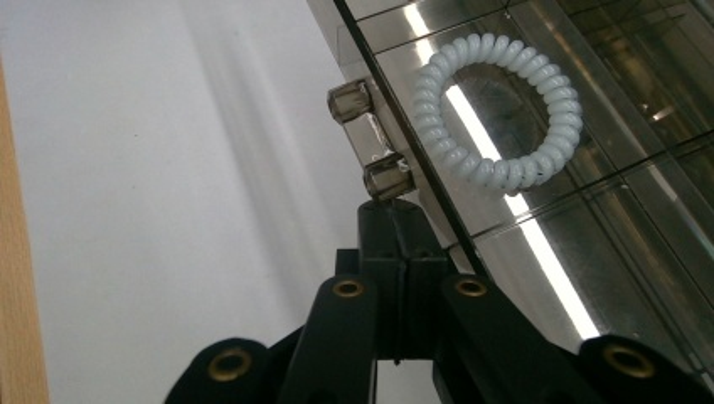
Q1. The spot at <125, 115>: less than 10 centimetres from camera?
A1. No

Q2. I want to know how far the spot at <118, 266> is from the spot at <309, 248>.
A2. 8.5 centimetres

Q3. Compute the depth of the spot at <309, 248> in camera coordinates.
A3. 17.0 centimetres

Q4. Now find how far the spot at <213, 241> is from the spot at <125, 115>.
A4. 8.3 centimetres

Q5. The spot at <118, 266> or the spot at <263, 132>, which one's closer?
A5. The spot at <118, 266>

